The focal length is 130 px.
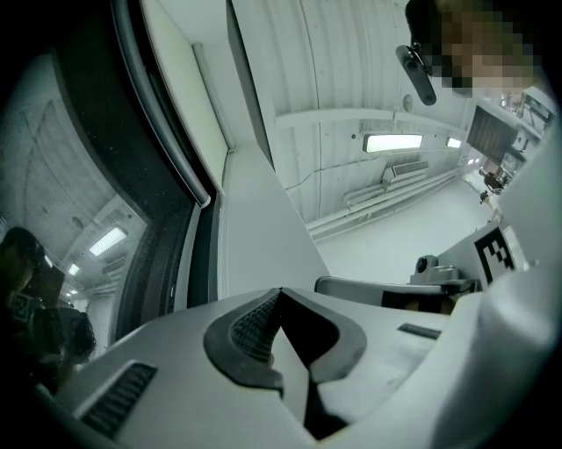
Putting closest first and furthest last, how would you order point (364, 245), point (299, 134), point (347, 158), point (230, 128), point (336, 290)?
point (336, 290) → point (230, 128) → point (299, 134) → point (347, 158) → point (364, 245)

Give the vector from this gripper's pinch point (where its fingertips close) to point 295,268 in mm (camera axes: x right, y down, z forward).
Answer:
(20, 39, 152)

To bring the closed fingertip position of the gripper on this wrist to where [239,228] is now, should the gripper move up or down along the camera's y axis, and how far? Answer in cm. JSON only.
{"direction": "up", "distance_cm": 4.0}

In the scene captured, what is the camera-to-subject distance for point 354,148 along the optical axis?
5.127ft

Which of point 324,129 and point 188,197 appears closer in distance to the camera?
point 188,197

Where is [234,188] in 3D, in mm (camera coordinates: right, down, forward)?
(-188, -140, 505)

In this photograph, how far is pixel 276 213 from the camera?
0.376 meters

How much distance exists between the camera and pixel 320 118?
39.78 inches

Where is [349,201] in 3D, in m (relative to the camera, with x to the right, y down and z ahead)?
(1.081, -0.358, 1.957)

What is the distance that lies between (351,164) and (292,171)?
3.064ft

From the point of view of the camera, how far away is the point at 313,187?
6.213 feet

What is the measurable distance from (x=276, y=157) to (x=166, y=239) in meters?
1.176

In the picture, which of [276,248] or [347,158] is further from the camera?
[347,158]

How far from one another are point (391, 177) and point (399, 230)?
1000 mm

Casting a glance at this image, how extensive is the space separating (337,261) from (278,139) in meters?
1.953

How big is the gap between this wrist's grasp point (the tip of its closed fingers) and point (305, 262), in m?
0.162

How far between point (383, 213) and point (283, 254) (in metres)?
2.756

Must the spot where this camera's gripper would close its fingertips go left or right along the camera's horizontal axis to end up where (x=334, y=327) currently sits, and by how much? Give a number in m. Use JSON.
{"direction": "right", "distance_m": 0.019}

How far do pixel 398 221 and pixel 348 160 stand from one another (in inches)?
65.49

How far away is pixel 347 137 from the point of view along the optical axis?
1.425 meters

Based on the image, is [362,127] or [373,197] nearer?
[362,127]

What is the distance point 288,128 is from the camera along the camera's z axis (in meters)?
1.219

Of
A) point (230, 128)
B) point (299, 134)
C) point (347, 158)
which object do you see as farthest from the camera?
point (347, 158)

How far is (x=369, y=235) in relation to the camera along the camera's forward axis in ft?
7.022

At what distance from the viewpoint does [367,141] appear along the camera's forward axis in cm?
114.5

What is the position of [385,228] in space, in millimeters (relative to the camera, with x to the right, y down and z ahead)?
(1959, 89, 2125)

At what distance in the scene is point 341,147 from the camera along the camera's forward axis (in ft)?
4.993
